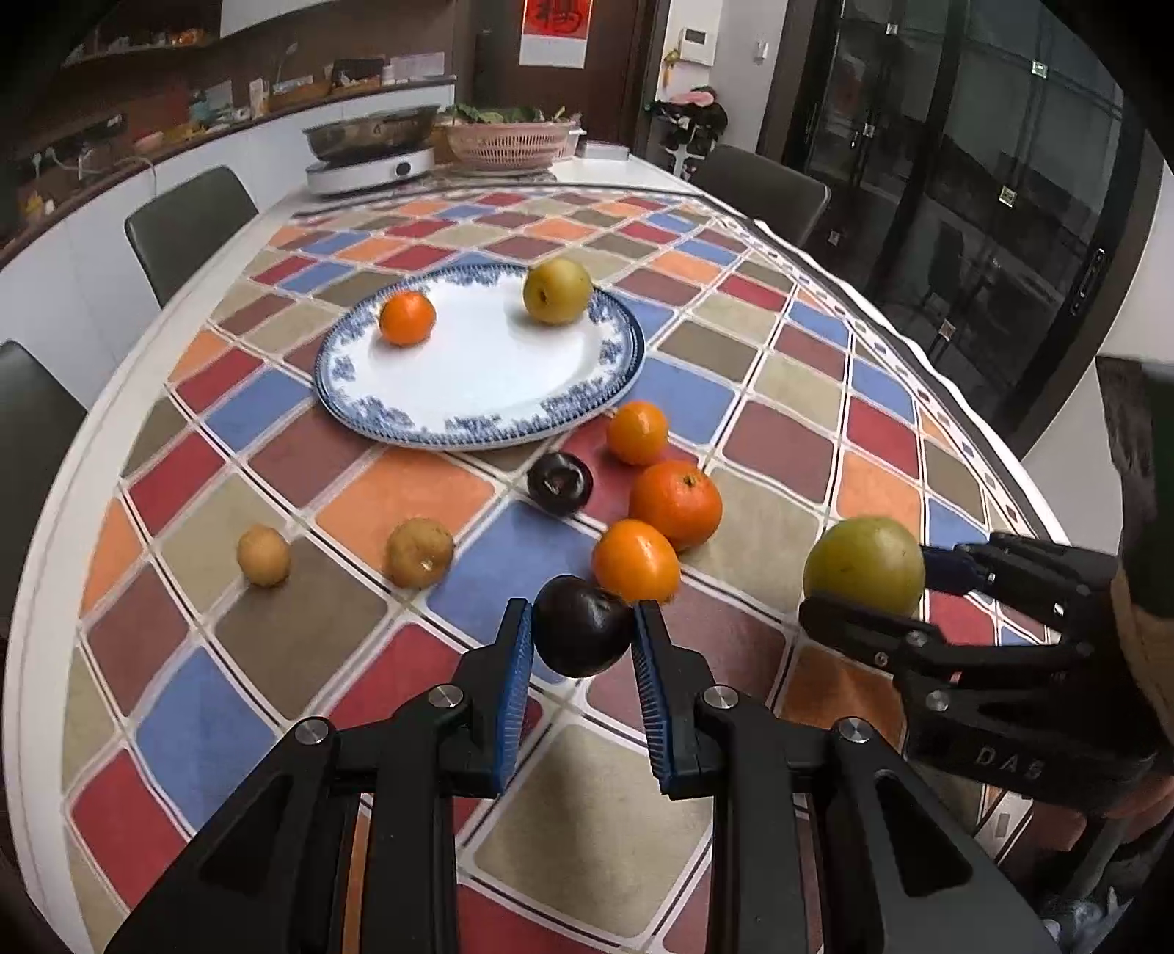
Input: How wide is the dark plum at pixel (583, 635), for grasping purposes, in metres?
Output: Just about 0.027 metres.
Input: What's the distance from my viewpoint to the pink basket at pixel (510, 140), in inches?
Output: It's roughly 22.2 inches from the lens.
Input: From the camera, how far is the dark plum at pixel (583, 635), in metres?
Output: 0.109 metres or so.
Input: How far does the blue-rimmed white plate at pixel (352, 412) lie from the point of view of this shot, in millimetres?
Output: Roughly 222 millimetres.
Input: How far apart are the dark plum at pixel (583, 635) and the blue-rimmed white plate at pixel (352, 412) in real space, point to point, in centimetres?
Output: Somewhere around 18.8 centimetres.
